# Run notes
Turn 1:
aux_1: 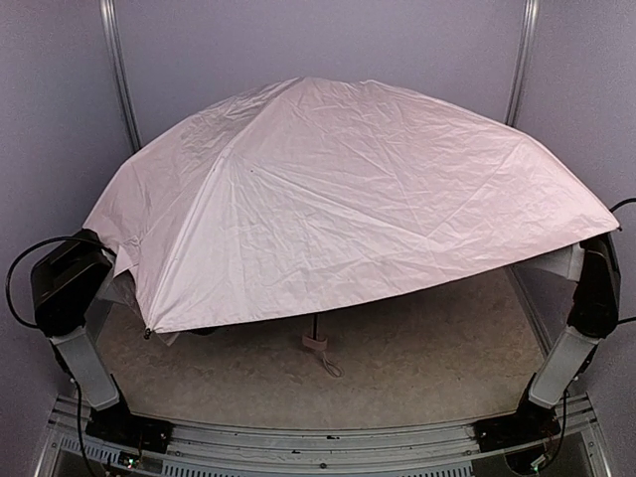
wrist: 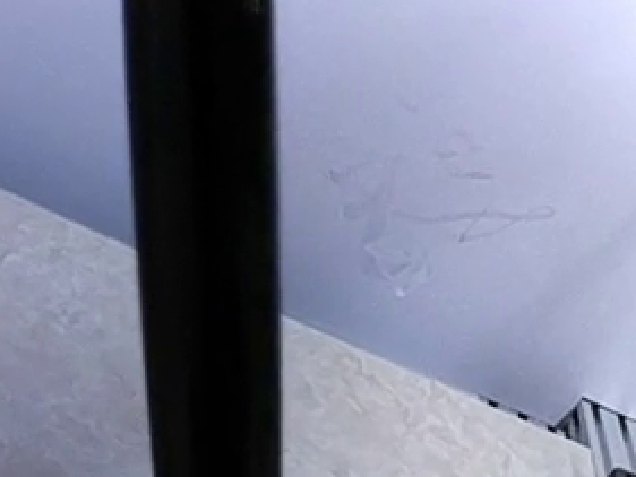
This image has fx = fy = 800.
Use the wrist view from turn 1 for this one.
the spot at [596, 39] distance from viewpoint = 62cm
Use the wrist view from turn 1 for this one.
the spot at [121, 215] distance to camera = 73cm
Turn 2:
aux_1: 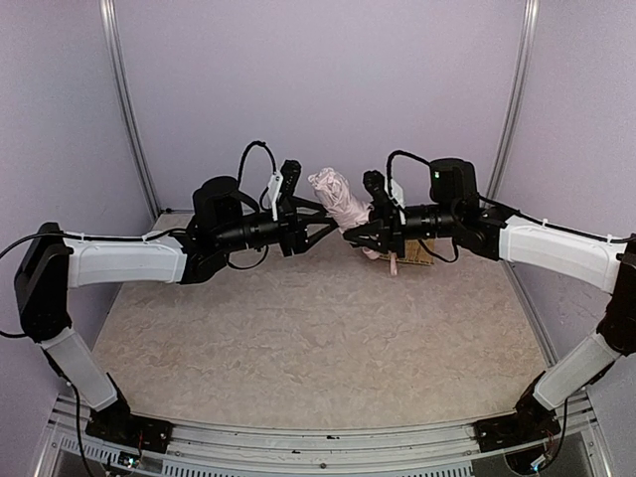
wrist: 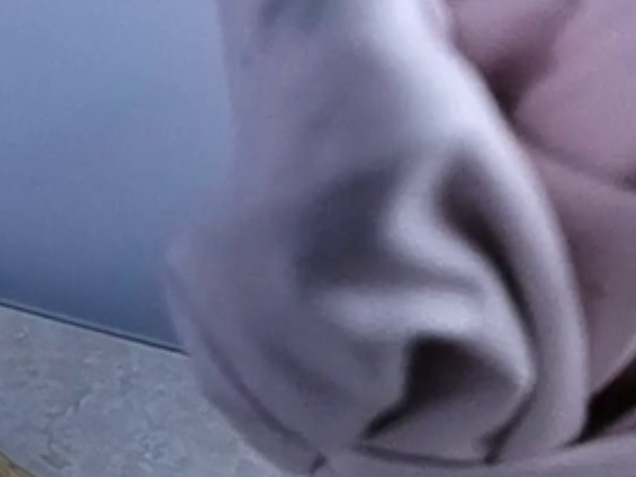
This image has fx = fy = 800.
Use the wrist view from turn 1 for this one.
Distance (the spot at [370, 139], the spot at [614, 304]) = 26cm
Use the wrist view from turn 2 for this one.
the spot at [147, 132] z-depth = 71cm
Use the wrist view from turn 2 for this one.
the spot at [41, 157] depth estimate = 74cm
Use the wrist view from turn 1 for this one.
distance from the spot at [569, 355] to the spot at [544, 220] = 13cm
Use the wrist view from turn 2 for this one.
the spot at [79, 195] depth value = 75cm
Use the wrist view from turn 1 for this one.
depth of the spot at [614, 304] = 68cm
